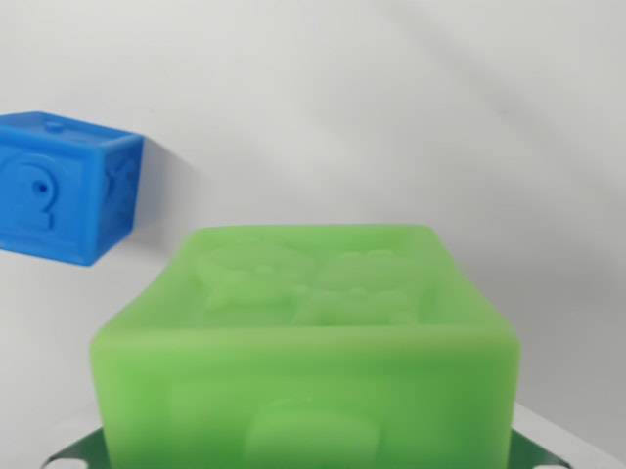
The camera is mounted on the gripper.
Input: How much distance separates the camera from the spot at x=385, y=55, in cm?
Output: 23.9cm.
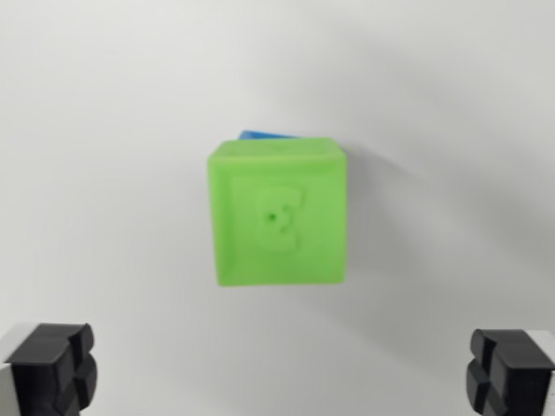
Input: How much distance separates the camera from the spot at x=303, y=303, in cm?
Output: 31.0cm.
